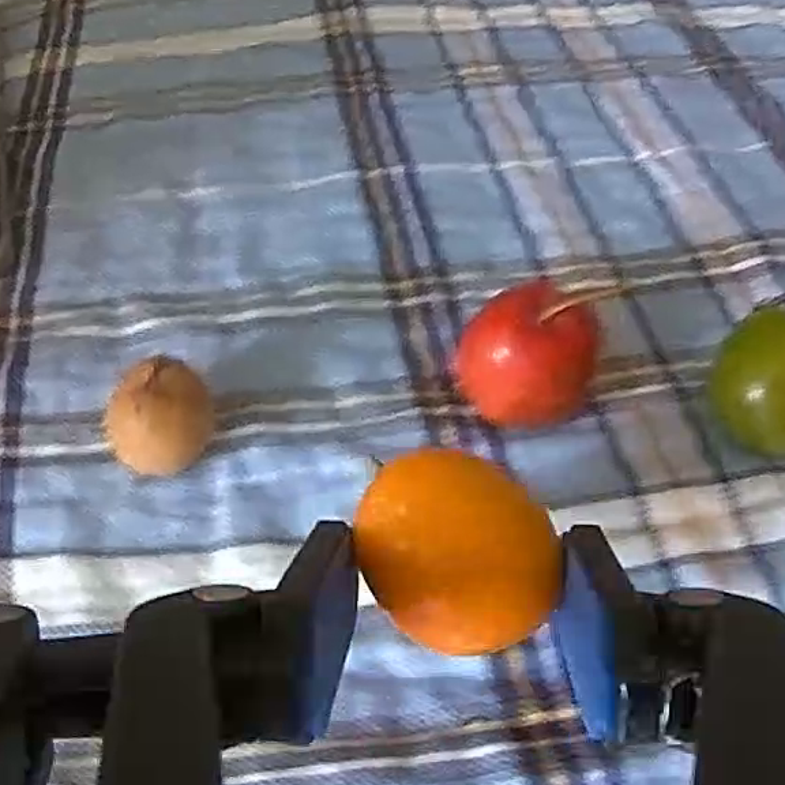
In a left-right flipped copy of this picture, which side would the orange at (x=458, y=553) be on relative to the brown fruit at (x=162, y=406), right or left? left
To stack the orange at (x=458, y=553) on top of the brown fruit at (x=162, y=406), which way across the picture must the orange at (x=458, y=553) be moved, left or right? left
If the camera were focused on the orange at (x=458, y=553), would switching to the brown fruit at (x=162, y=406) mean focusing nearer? no
